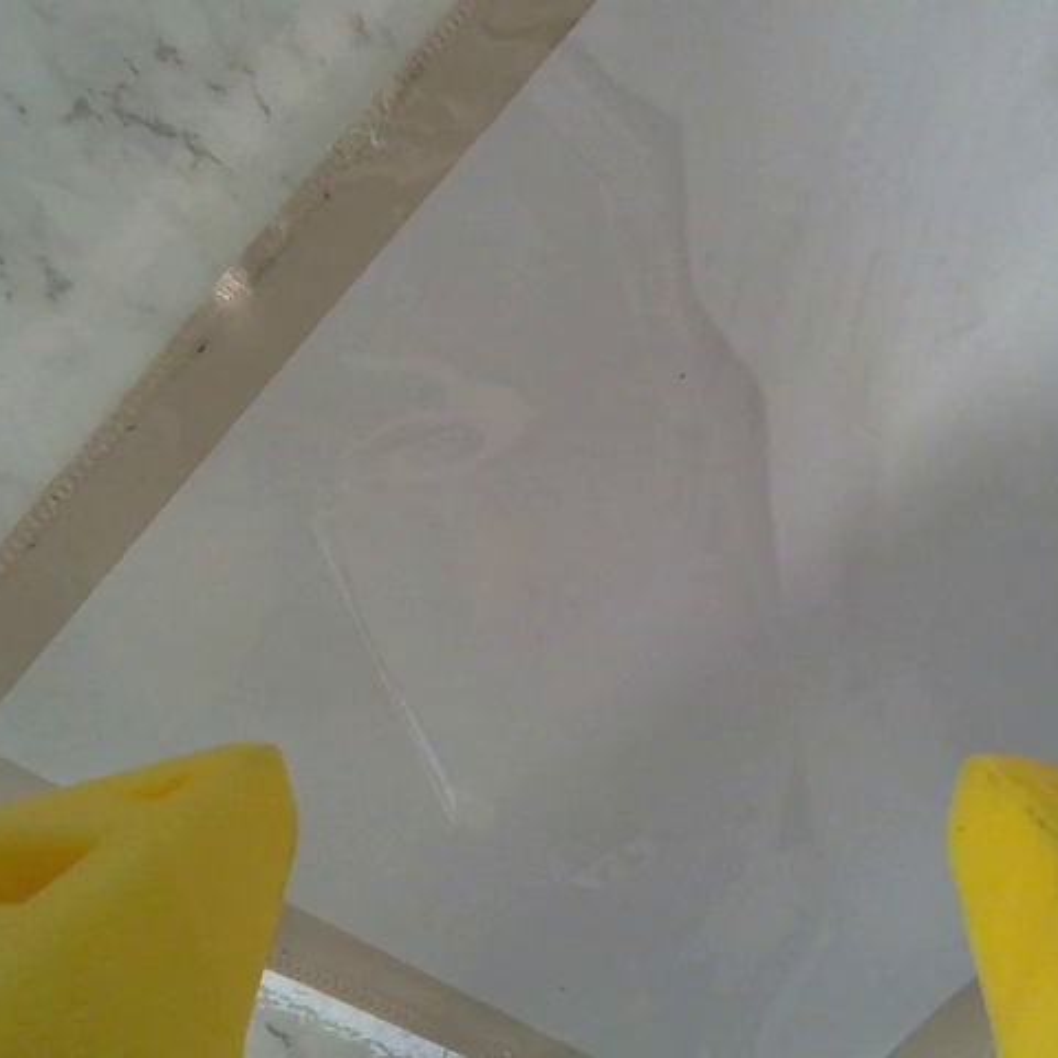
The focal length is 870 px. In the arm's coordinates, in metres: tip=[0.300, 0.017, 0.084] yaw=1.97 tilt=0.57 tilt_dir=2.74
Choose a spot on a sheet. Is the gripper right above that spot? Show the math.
Sheet: pixel (618, 937)
Going straight down, the gripper lands at: (463, 635)
Offset right in the image: about 0.032 m
Offset up in the image: about -0.070 m
Image right, in the arm's axes = (cos(yaw), sin(yaw)) = (cos(1.97), sin(1.97)) = (-0.389, 0.921)
Image up, in the arm's axes = (-sin(yaw), cos(yaw)) = (-0.921, -0.389)
Move = offset right * image right + offset up * image up = 0.032 * (-0.389, 0.921) + (-0.070) * (-0.921, -0.389) = (0.052, 0.057) m
New position = tip + move = (0.300, 0.017) + (0.052, 0.057) = (0.352, 0.074) m
Distance to move = sqrt(0.052^2 + 0.057^2) = 0.077 m
Lined up (within 0.02 m)? 0.077 >= 0.02, so no
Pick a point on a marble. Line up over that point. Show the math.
Marble: pixel (67, 179)
Going straight down, the gripper lands at: (463, 635)
Offset right in the image: about -0.059 m
Offset up in the image: about 0.076 m
Image right, in the arm's axes = (cos(yaw), sin(yaw)) = (cos(1.97), sin(1.97)) = (-0.389, 0.921)
Image up, in the arm's axes = (-sin(yaw), cos(yaw)) = (-0.921, -0.389)
Move = offset right * image right + offset up * image up = -0.059 * (-0.389, 0.921) + 0.076 * (-0.921, -0.389) = (-0.047, -0.084) m
New position = tip + move = (0.300, 0.017) + (-0.047, -0.084) = (0.253, -0.067) m
Distance to move = sqrt((-0.047)^2 + (-0.084)^2) = 0.096 m
Lined up to begin with (within 0.02 m)? 0.096 >= 0.02, so no
